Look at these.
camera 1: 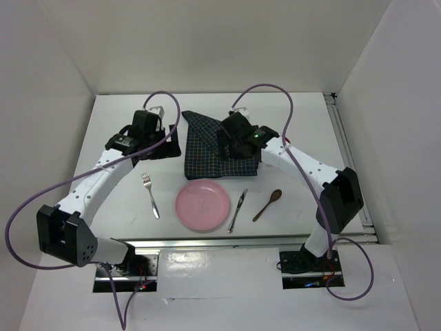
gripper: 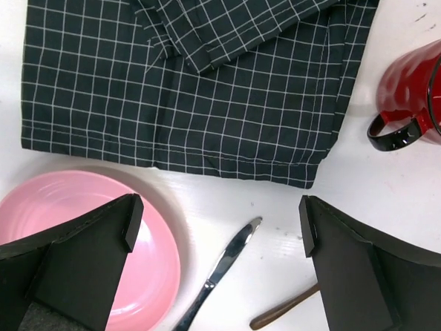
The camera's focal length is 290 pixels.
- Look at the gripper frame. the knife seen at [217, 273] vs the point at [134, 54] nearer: The point at [134, 54]
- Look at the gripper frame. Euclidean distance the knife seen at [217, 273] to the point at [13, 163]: 24.4 cm
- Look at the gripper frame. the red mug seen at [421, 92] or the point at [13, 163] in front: The red mug seen at [421, 92]
